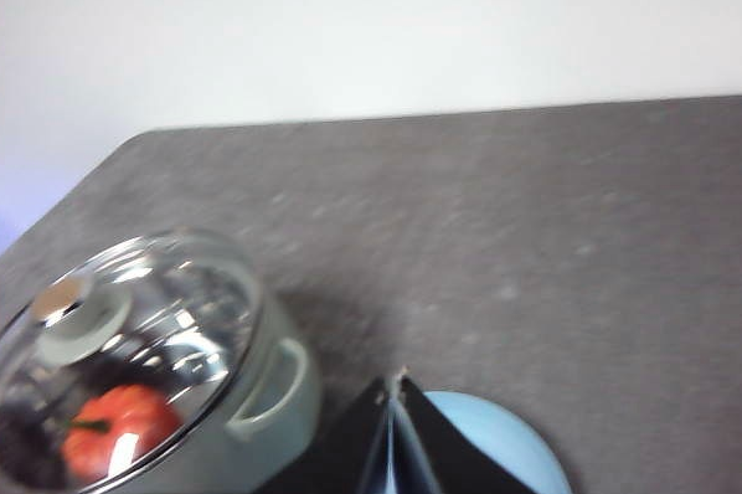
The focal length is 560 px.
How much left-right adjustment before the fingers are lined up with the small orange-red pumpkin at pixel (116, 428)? left 19.6 centimeters
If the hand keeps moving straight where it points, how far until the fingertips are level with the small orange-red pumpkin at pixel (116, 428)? 22.0 centimeters
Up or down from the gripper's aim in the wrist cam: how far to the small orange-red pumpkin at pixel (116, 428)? down 16.9 centimeters
